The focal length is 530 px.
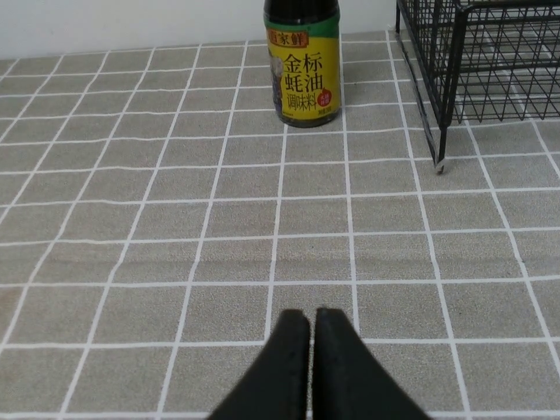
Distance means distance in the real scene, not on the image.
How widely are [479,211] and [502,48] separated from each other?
24.2cm

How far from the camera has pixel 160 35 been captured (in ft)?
1.842

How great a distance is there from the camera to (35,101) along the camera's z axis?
1.643 ft

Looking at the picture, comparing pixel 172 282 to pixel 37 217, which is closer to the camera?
pixel 172 282

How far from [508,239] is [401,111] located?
6.33 inches

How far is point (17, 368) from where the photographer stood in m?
0.284

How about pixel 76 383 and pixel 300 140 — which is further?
pixel 300 140

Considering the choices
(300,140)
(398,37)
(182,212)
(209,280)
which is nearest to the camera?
(209,280)

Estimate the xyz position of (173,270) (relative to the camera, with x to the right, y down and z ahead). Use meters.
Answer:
(-0.066, 0.037, 0.328)

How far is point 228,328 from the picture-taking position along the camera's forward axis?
0.293 meters

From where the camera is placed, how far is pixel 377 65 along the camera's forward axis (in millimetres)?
505

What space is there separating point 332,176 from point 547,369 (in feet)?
0.624

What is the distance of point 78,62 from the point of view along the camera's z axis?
0.554 meters

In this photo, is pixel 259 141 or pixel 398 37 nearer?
pixel 259 141

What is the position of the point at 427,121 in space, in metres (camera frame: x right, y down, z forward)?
(0.119, -0.072, 0.424)

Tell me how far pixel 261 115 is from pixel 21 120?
0.699ft

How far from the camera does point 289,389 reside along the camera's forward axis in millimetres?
81

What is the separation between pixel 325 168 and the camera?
393 millimetres

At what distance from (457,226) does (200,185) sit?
182mm

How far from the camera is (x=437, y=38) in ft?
1.264

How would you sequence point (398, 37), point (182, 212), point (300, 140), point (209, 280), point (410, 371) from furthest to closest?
point (398, 37) > point (300, 140) > point (182, 212) > point (209, 280) > point (410, 371)

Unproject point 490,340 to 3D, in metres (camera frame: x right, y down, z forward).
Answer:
(0.110, 0.068, 0.272)

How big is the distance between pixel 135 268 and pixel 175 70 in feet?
0.860
